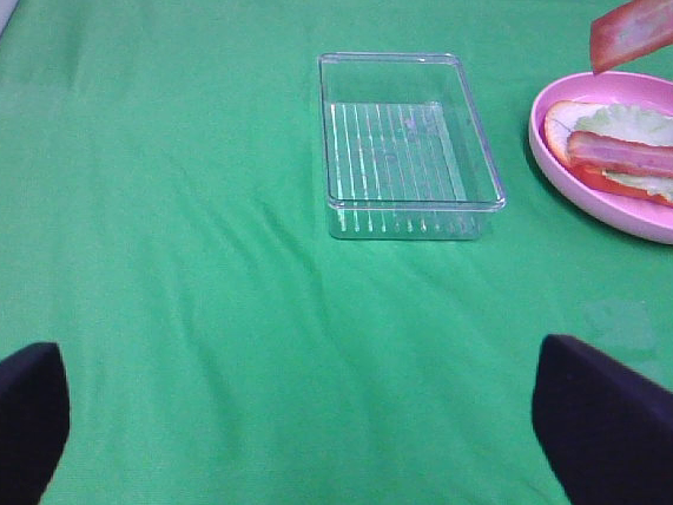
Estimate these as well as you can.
The left-right offset of the plate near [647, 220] with respect to the end effector is 274 millimeters to the right.
The fingertips would draw level with the plate after a forward move of 322 millimeters.
